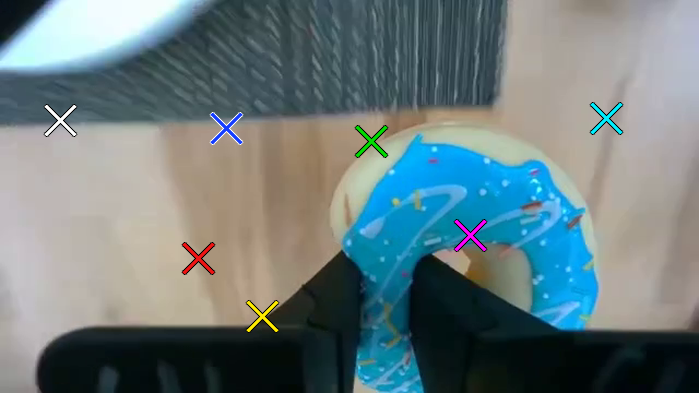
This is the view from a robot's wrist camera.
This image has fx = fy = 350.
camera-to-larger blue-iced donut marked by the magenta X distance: 8.7 centimetres
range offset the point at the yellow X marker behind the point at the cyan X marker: 3.8 centimetres
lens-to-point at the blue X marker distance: 14.4 centimetres
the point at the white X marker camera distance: 14.5 centimetres
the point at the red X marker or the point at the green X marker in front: The point at the green X marker
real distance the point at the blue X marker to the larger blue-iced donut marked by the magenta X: 10.6 centimetres
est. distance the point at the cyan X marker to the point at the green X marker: 9.2 centimetres
